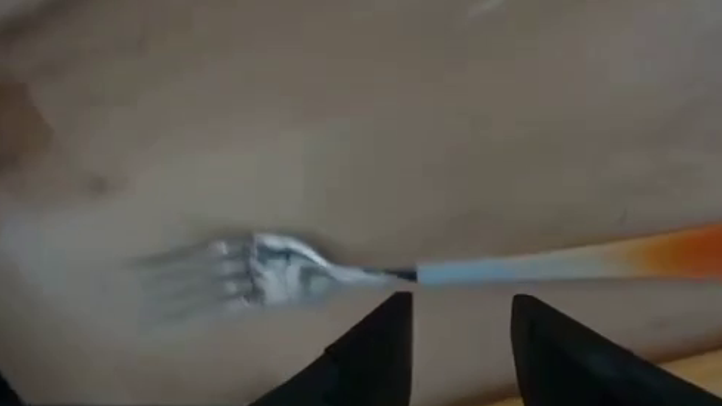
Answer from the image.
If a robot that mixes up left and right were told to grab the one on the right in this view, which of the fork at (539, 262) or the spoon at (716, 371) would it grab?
The fork.
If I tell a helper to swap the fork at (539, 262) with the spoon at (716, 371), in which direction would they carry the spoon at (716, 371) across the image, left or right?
Left.
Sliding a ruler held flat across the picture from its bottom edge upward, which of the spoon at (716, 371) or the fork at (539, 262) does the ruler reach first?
The spoon.
